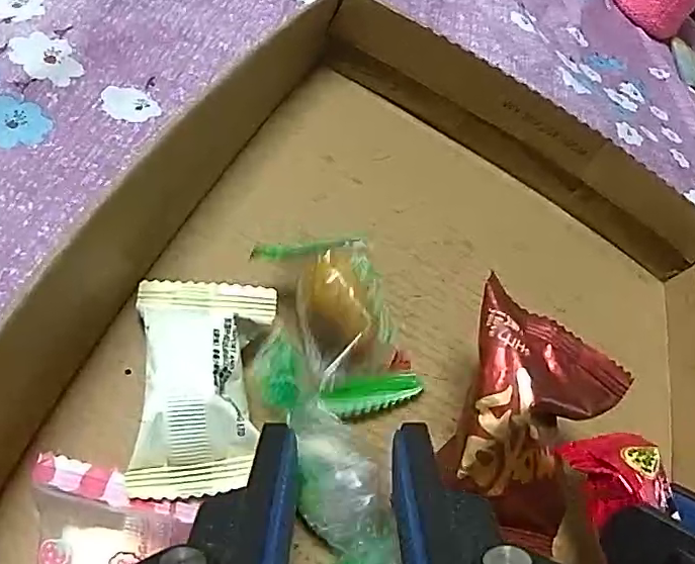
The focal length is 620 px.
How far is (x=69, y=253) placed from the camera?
0.12 metres

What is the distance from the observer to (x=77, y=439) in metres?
0.13

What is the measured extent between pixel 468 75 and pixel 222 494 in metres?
0.20

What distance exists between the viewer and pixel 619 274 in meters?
0.26

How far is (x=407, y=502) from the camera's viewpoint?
9.5 centimetres

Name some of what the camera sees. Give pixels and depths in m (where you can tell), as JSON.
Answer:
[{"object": "pink packet", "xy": [87, 509], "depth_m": 0.110}, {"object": "dark red foil bag", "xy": [523, 387], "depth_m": 0.143}, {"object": "white packet", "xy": [188, 387], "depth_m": 0.126}, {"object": "shallow cardboard box", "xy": [453, 114], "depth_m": 0.255}, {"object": "clear green-ended candy wrapper", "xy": [342, 499]}]

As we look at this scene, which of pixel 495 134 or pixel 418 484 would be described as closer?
pixel 418 484

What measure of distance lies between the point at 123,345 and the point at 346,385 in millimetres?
57

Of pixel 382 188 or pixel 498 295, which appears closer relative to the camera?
pixel 498 295

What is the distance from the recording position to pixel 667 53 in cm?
52.8

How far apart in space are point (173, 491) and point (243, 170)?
4.41 inches

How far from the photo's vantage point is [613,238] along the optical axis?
0.27 meters

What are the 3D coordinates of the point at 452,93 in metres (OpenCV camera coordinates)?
(0.044, -0.078, 0.248)

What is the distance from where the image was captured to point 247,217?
18.9 cm

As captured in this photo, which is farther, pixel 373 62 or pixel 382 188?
pixel 373 62

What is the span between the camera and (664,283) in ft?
0.90

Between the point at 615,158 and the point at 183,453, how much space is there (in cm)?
21.3

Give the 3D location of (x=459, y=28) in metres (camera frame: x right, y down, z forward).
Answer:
(0.063, -0.143, 0.326)
